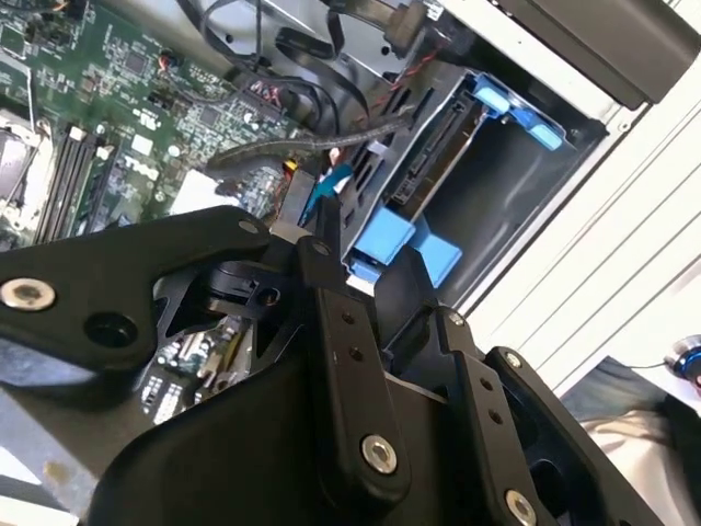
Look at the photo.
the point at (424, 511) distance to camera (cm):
6.9
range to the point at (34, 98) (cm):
31.0
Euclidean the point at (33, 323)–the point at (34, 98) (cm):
33.4
